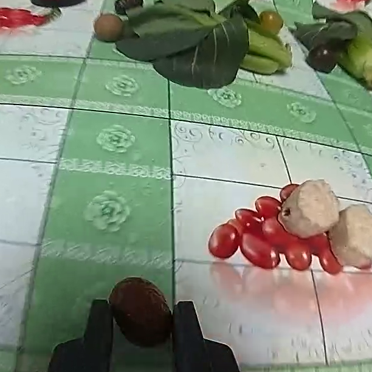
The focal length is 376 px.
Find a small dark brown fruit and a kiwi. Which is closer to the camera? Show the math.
Small dark brown fruit: pixel (142, 328), depth ≈ 12.6 cm
Kiwi: pixel (110, 27), depth ≈ 25.5 cm
Compare the depths: 12.6 < 25.5
Answer: small dark brown fruit
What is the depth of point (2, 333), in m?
0.134
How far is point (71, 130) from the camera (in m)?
0.202
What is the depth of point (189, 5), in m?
0.255
